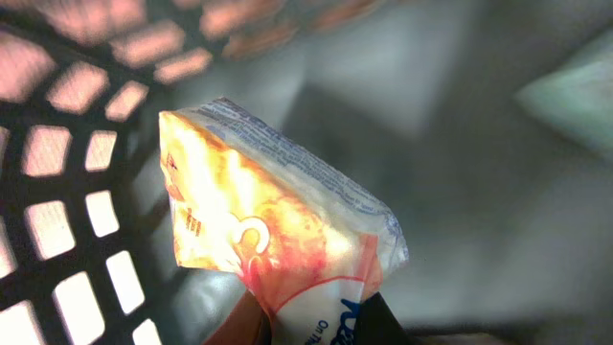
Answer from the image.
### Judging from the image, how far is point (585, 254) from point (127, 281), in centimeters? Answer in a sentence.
The segment joining point (585, 254) and point (127, 281) has a length of 22.2 centimeters.

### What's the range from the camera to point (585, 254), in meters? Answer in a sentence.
Point (585, 254) has a depth from the camera of 0.154 meters.

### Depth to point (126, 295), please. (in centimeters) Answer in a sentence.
Seen from the camera, point (126, 295) lies at a depth of 13.8 centimeters.

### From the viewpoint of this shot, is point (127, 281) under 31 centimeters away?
yes

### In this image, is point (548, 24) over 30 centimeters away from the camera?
no

